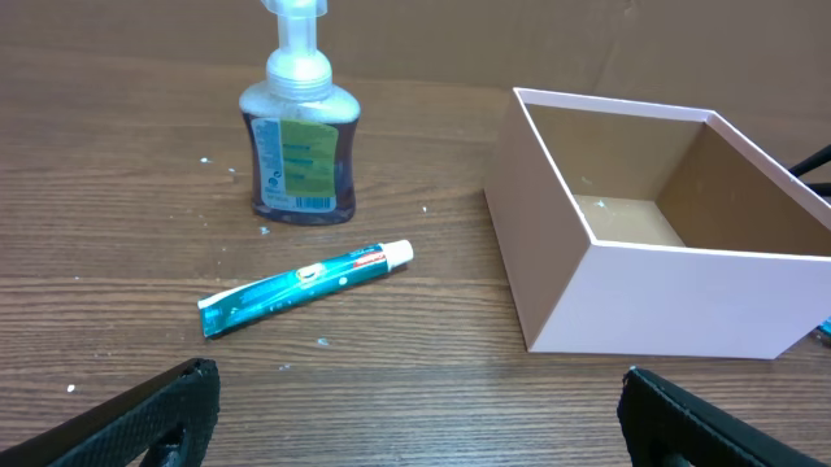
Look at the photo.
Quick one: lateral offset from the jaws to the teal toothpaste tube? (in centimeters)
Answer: 7.3 cm to the left.
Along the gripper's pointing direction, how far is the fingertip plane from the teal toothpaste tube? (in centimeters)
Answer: 16.3 cm.
